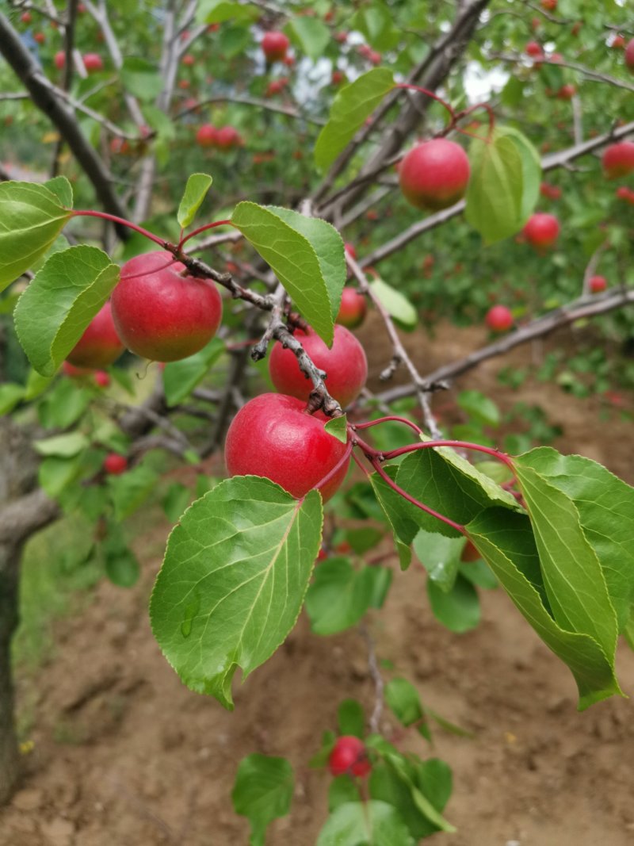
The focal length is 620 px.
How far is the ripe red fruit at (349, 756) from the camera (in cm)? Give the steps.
Edges: (328, 764), (370, 764)
Actual size ≈ 3.4 cm
Size in the image = 370 − 328 = 42 px
Depth = focal length × actual size / size in the image = 620 × 3.4 / 42 = 50.2 cm
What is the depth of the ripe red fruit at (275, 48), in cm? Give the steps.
Edges: (274, 30), (274, 62)
Actual size ≈ 4.0 cm
Size in the image = 62 − 30 = 32 px
Depth = focal length × actual size / size in the image = 620 × 4.0 / 32 = 77.5 cm
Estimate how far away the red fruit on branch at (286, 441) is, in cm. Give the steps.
Edges: (229, 425), (348, 466)
Actual size ≈ 3.9 cm
Size in the image = √((348 − 229)² + (466 − 425)²) = 126 px
Depth = focal length × actual size / size in the image = 620 × 3.9 / 126 = 19.2 cm
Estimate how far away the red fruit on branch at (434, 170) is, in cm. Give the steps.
Edges: (434, 138), (434, 211)
Actual size ≈ 4.0 cm
Size in the image = 211 − 138 = 73 px
Depth = focal length × actual size / size in the image = 620 × 4.0 / 73 = 34.0 cm
